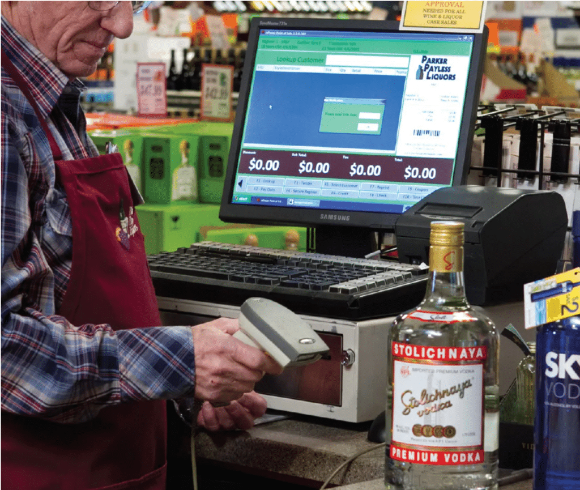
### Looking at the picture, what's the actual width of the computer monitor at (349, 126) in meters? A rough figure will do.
approx. 0.3 metres

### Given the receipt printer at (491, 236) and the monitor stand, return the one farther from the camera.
the monitor stand

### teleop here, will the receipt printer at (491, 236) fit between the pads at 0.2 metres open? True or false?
true

